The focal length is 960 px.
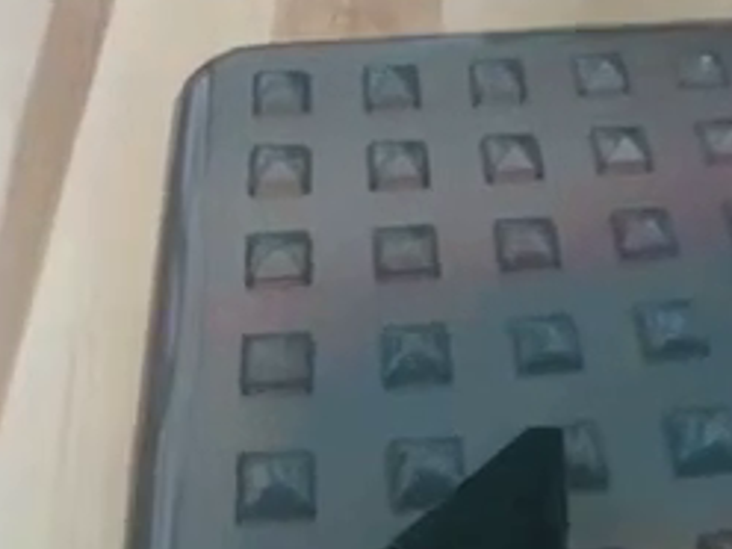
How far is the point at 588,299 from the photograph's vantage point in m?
0.139

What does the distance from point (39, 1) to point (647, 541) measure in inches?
8.30

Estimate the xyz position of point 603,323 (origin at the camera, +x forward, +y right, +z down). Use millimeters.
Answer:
(136, 34, 7)

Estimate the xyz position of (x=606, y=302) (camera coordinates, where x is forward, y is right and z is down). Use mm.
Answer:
(138, 35, 4)

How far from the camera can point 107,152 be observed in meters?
0.225

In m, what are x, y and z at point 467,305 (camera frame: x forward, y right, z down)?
(0.139, 0.015, 0.004)

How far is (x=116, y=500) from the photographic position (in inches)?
6.81

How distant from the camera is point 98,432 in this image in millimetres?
182

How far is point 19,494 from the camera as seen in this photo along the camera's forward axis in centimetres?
17.6

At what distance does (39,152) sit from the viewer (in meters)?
0.227

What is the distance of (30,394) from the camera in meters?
0.188

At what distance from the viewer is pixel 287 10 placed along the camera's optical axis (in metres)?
0.253

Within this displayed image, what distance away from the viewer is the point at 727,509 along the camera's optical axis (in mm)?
113
